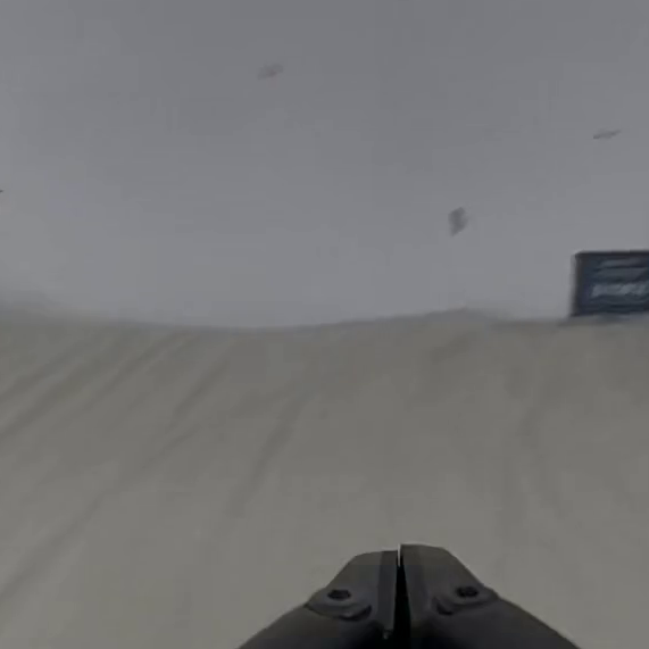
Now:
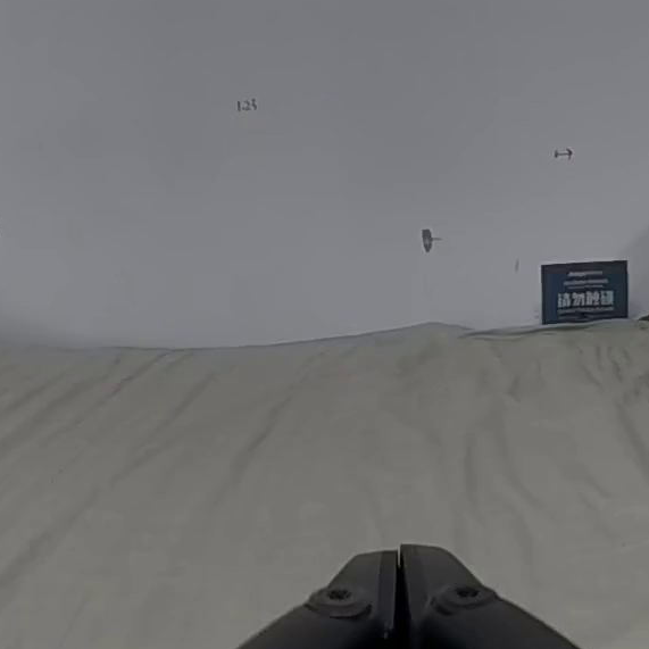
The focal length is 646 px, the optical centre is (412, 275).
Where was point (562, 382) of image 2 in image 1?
[599, 383]
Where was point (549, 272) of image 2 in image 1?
[584, 260]
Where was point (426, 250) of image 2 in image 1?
[453, 231]
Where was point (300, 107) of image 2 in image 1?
[326, 76]
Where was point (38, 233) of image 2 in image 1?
[45, 202]
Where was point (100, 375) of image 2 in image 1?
[107, 357]
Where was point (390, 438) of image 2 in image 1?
[418, 442]
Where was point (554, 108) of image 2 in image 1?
[595, 87]
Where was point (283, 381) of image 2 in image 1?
[302, 370]
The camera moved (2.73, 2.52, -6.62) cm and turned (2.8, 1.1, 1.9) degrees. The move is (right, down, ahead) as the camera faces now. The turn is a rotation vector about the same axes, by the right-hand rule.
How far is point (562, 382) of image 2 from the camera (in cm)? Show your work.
In image 1: (599, 383)
Lens distortion: too large to triangulate
Depth ≈ 90.2 cm
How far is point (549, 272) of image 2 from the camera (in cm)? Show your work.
In image 1: (584, 260)
Lens distortion: small
Without the rotation = (584, 260) rotated by (-2.8, -1.1, -1.9) degrees = (571, 286)
Disparity in x = 571 - 549 = 22 px
Pixels from centre = 571 - 412 = 159 px
Depth = (focal length · move right - pixels from centre · move ahead) / disparity = (646 · 2.73 - 159 · (-6.62)) / 22 = (1763.58 - (-1052.58)) / 22 = 2816.16 / 22 = 128.0 cm
